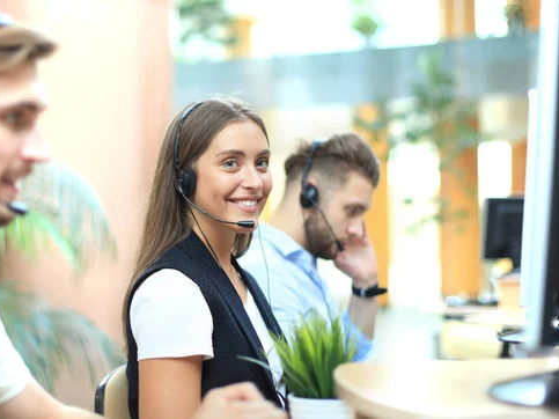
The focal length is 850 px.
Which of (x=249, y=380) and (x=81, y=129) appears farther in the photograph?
(x=81, y=129)

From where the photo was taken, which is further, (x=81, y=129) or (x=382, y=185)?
(x=382, y=185)

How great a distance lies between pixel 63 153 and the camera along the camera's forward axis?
398 centimetres

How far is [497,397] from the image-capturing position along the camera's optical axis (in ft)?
3.91

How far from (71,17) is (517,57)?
692 cm

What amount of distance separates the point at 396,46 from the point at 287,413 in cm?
937

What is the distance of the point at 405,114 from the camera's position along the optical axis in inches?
388

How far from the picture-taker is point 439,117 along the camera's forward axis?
31.9 ft

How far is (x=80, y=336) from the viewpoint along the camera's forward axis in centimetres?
325

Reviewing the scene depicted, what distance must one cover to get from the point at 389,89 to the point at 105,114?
6.49 m

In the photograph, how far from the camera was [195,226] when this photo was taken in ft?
6.07

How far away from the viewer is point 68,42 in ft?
13.2

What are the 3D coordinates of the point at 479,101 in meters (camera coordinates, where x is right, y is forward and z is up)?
(2.37, 10.09, 1.28)

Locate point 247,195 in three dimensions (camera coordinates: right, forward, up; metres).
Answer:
(-0.07, 1.83, 0.03)

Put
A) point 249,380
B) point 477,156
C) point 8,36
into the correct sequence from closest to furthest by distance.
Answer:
point 8,36 → point 249,380 → point 477,156

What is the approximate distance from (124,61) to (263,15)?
9.27 m

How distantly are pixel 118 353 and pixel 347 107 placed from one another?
7.65 meters

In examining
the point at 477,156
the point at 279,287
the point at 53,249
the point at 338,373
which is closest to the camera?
the point at 338,373

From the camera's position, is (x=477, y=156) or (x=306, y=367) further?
(x=477, y=156)

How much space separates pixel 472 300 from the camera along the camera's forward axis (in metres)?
6.03

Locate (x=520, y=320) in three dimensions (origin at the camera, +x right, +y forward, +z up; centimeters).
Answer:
(97, 343, -45)

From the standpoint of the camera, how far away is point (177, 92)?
10.8 metres

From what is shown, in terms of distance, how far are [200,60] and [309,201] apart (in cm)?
824
